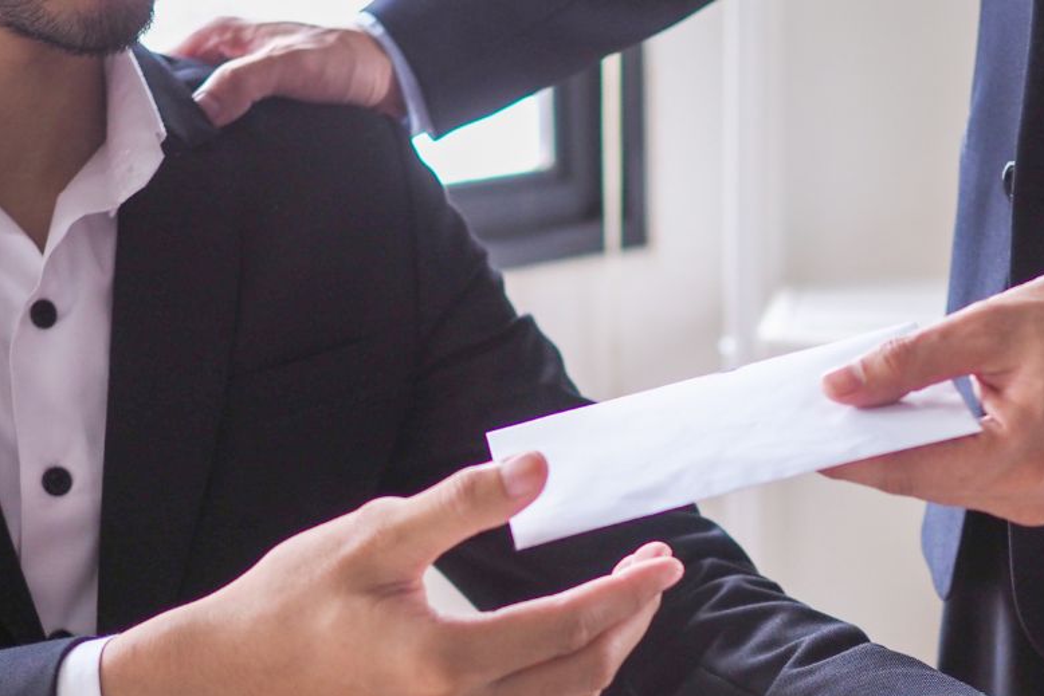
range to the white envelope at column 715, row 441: 98 cm.
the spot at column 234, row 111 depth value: 128 cm.
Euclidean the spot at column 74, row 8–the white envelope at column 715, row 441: 40 cm.
